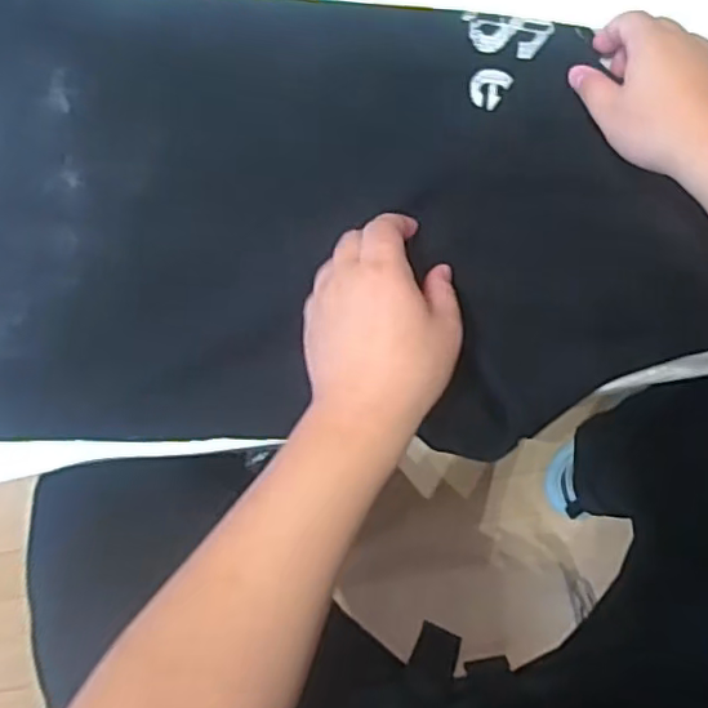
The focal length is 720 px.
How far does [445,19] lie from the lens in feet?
1.458

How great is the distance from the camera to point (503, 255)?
468 mm

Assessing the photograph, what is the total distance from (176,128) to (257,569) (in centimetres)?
28.0

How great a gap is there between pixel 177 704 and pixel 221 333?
236 millimetres

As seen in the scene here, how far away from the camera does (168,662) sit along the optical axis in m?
0.324

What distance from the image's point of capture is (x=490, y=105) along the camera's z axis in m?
0.456

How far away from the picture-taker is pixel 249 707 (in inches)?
13.31

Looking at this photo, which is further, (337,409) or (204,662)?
(337,409)

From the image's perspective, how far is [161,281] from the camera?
0.492m

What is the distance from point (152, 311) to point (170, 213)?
0.208 feet

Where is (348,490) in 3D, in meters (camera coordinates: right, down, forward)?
(0.002, 0.062, 0.372)

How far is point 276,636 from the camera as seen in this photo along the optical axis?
1.140 feet

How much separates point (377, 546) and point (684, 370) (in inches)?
22.80

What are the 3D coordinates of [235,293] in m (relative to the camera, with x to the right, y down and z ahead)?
(-0.073, -0.045, 0.496)

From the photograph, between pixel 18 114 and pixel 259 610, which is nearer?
pixel 259 610

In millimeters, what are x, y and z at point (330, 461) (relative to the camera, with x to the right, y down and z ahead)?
(-7, 48, 373)

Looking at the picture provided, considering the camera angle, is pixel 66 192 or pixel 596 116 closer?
pixel 596 116

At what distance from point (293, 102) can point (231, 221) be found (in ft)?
0.290

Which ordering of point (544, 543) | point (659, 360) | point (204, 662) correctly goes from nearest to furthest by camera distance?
point (204, 662)
point (659, 360)
point (544, 543)

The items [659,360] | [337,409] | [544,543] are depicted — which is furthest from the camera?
[544,543]

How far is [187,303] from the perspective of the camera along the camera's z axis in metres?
0.495

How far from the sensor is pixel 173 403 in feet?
1.647

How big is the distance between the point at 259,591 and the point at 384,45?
0.330 meters
